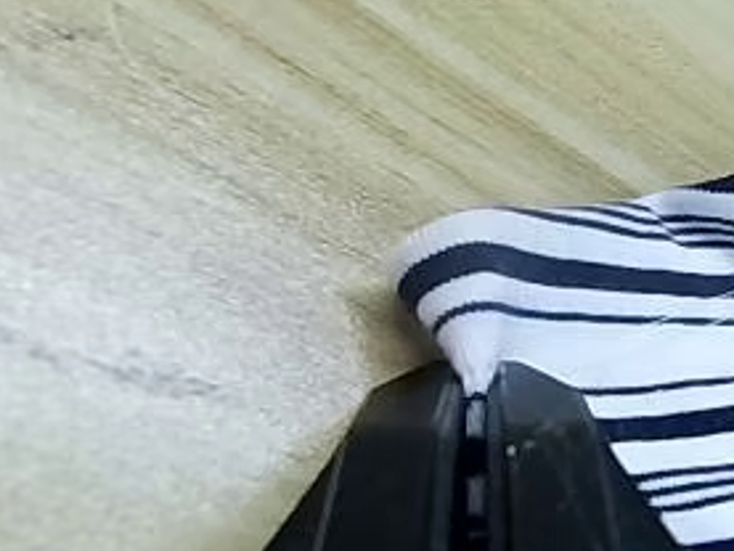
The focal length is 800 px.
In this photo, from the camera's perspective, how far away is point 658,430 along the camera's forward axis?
0.098 meters

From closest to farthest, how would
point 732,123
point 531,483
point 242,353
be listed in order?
1. point 531,483
2. point 242,353
3. point 732,123

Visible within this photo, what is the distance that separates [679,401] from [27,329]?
7.7 cm

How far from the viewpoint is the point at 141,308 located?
0.299 feet

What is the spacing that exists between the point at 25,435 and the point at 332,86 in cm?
5.5

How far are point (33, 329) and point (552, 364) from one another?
0.056 metres

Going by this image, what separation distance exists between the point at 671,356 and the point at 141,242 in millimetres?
67

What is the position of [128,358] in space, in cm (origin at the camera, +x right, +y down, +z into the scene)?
(-2.4, 0.9, 8.9)

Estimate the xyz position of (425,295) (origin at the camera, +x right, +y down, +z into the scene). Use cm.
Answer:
(0.7, 0.2, 9.7)

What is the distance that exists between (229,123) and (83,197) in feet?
0.063

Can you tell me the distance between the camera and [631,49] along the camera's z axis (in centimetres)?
13.2

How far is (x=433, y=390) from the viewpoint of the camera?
0.284 ft

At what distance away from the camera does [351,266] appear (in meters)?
0.101

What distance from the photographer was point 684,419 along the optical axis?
10.0 cm

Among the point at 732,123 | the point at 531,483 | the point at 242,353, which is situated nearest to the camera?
the point at 531,483

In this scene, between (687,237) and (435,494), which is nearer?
(435,494)

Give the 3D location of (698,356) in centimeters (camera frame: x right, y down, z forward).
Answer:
(4.5, 1.1, 10.4)

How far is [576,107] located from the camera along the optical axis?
123 mm

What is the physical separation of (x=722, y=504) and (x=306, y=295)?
60 mm

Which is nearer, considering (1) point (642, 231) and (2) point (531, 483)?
(2) point (531, 483)

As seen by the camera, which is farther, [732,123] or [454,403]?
[732,123]

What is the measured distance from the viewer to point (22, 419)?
83mm

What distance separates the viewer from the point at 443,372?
92 mm
